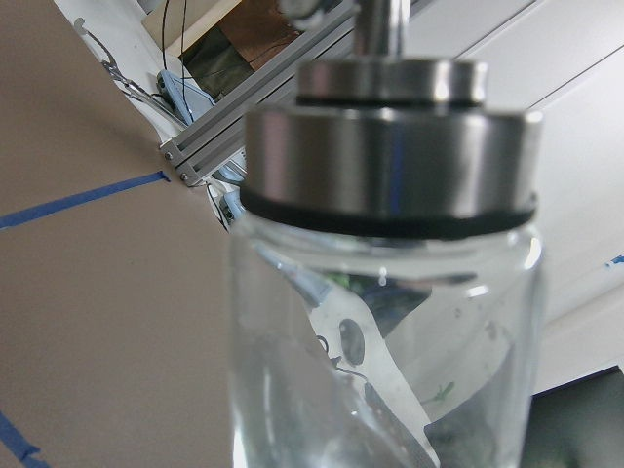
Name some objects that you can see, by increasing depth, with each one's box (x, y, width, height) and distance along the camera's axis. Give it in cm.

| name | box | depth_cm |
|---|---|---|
| blue tape strip | [0, 411, 51, 57] | 24.6 |
| blue tape strip | [0, 172, 171, 58] | 35.3 |
| aluminum extrusion bar | [161, 0, 193, 186] | 57.2 |
| metal pliers | [73, 18, 114, 112] | 84.5 |

